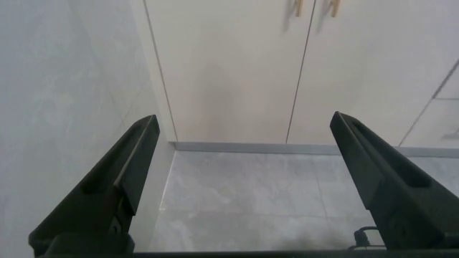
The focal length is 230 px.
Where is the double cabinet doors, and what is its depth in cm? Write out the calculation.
Position in the image: (237, 64)
Opposite edges: (161, 72), (447, 72)
Apparent size = 447 - 161 = 286 px
Real size ≈ 79.2 cm
Depth = focal length · real size / apparent size = 230 · 79.2 / 286 = 63.7 cm
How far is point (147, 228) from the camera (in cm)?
68.0
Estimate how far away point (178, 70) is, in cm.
66.6
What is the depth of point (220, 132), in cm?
82.3
